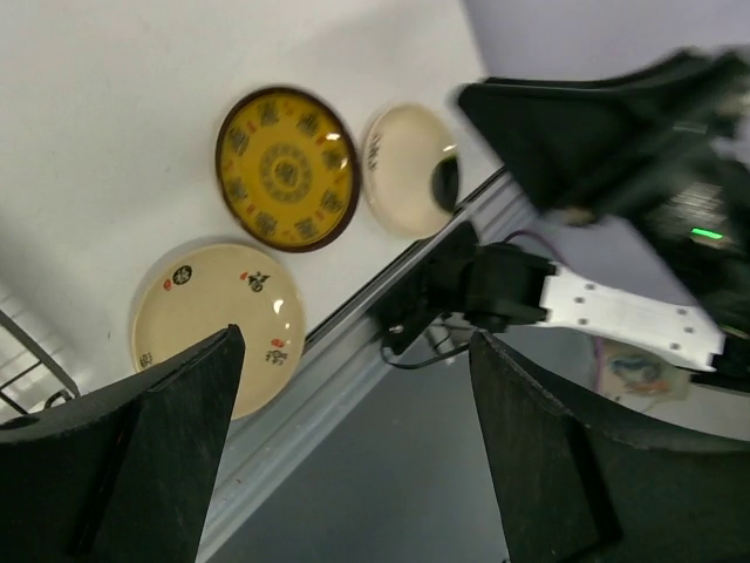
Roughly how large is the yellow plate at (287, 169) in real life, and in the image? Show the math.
Physical size ≈ 14.8 cm
Opposite edges: (267, 88), (307, 249)
Size in the image = √((307 − 267)² + (249 − 88)²) = 166 px
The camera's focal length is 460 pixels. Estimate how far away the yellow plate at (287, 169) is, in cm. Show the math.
Distance from the camera = focal length × physical size / size in the image = 460 × 14.8 / 166 = 41.0 cm
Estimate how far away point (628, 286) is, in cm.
71.8
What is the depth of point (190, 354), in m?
0.117
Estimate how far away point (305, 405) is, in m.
0.459
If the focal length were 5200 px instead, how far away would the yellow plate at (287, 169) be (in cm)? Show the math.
Distance from the camera = focal length × physical size / size in the image = 5200 × 14.8 / 166 = 463.6 cm
